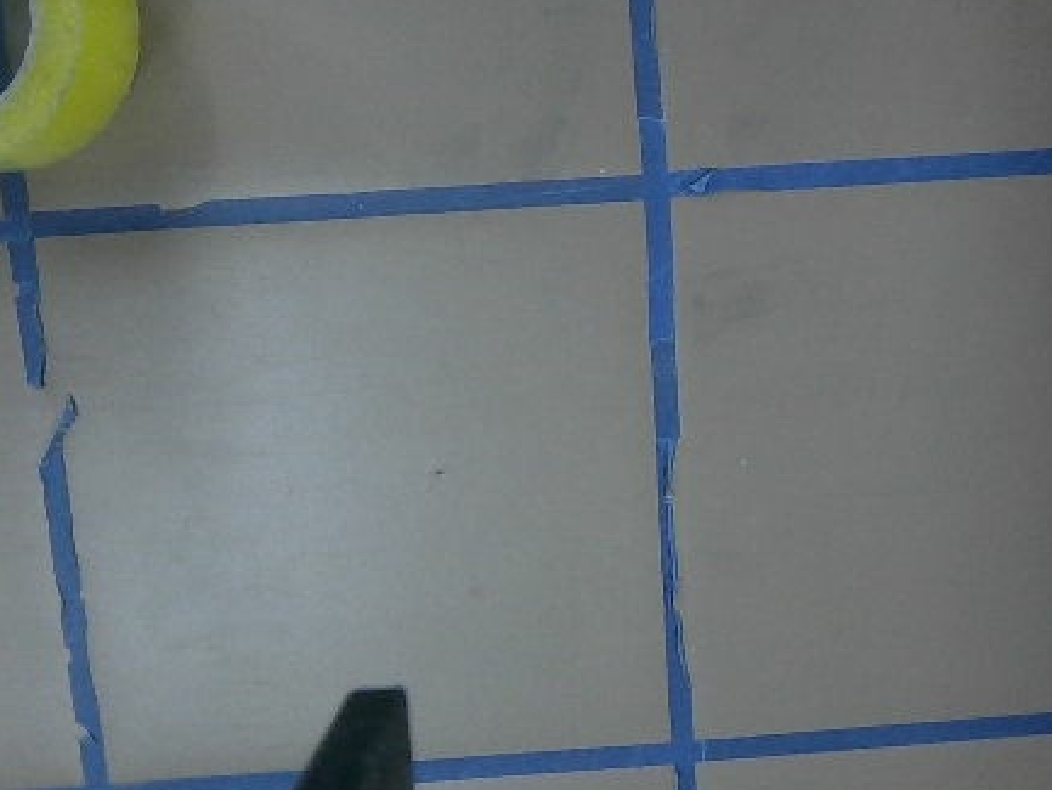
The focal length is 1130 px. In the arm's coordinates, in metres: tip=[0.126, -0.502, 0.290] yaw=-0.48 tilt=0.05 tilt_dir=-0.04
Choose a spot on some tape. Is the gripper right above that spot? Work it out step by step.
Tape: pixel (86, 54)
Spot straight below the gripper: (664, 377)
Offset right in the picture: about -0.193 m
Offset up in the picture: about 0.125 m
Picture right, in the arm's axes = (cos(yaw), sin(yaw)) = (cos(-0.48), sin(-0.48)) = (0.887, -0.462)
Picture up, in the arm's axes = (-sin(yaw), cos(yaw)) = (0.462, 0.887)
Move = offset right * picture right + offset up * picture up = -0.193 * (0.887, -0.462) + 0.125 * (0.462, 0.887) = (-0.113, 0.200) m
Goal = tip + move = (0.126, -0.502) + (-0.113, 0.200) = (0.013, -0.302) m
Distance to move = sqrt((-0.113)^2 + 0.200^2) = 0.230 m
Lined up (within 0.02 m)? 0.230 >= 0.02, so no
